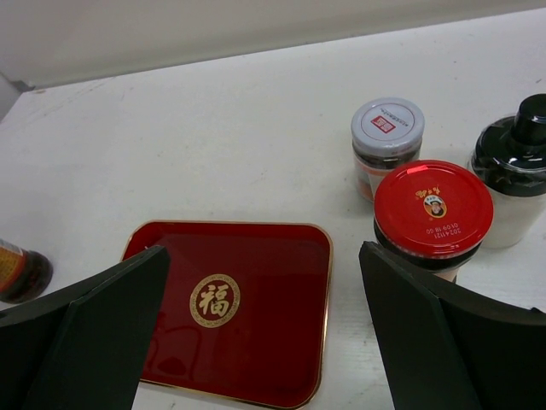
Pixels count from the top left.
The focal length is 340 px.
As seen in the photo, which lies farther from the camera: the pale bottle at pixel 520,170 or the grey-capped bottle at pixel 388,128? grey-capped bottle
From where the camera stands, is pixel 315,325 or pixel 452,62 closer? pixel 315,325
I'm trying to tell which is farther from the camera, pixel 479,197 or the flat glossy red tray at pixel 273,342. flat glossy red tray at pixel 273,342
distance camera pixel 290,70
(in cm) 51.2
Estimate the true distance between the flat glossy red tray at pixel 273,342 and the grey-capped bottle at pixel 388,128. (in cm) 21.5
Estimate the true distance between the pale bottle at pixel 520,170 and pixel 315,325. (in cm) 20.1
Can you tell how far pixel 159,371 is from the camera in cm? 32.0
